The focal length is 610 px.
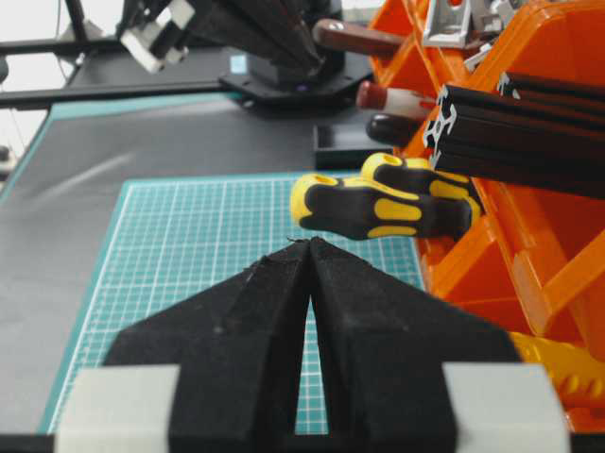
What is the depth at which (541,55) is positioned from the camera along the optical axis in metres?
0.20

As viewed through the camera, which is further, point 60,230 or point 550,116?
point 60,230

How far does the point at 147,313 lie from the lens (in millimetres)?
491

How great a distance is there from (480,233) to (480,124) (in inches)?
4.08

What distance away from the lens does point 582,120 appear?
0.18 meters

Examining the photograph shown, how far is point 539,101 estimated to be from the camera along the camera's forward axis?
0.618 ft

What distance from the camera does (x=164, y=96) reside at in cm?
74.7

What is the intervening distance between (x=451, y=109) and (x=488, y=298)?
130mm

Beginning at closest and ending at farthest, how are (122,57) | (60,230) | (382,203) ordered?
(382,203), (60,230), (122,57)

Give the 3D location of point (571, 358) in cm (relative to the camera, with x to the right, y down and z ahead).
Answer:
(11.0, 5.0, 24.8)

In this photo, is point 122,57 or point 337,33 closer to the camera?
point 337,33

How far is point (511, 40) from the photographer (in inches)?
8.08

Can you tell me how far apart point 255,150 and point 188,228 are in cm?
13.8

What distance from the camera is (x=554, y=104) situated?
189 mm

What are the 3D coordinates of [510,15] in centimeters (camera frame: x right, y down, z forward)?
(8.1, -8.4, 23.4)

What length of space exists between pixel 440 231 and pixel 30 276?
0.38m

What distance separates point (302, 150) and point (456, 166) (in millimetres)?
485

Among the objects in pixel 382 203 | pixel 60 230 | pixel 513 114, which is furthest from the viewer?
pixel 60 230

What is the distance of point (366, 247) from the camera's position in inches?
21.17

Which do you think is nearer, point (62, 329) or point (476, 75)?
point (476, 75)

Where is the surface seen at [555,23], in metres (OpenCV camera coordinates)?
(0.082, -0.068, 0.195)

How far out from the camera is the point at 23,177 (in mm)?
634

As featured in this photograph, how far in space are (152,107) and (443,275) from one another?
53.6 centimetres
